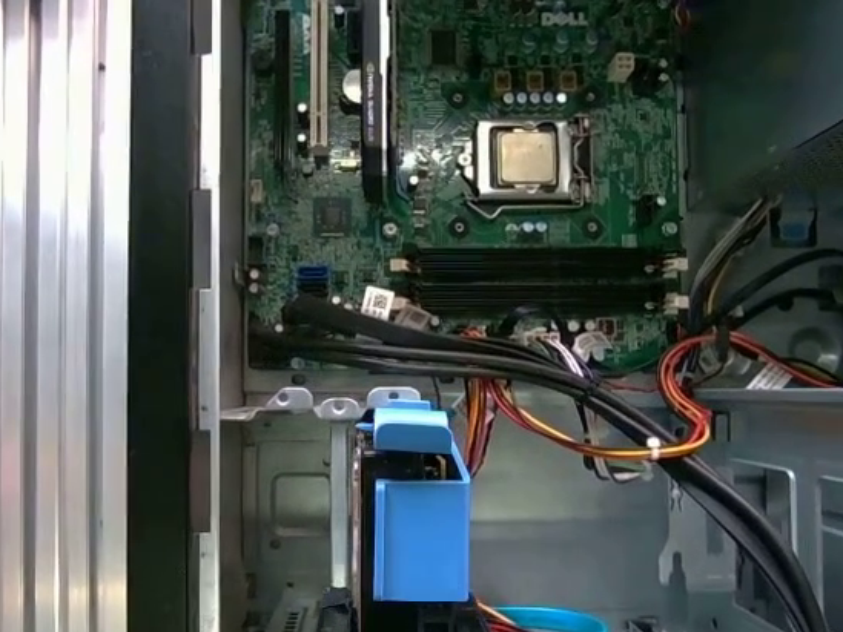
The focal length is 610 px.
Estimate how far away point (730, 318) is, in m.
0.331
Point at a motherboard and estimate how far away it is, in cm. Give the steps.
Location: (462, 161)
Edges: (247, 185), (679, 185)
Size in pixels = 679 - 247 = 432 px
True size ~ 24.3 cm
Depth = focal length * true size / size in pixels = 610 * 24.3 / 432 = 34.3 cm
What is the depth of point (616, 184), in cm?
33.9
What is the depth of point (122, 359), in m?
0.359
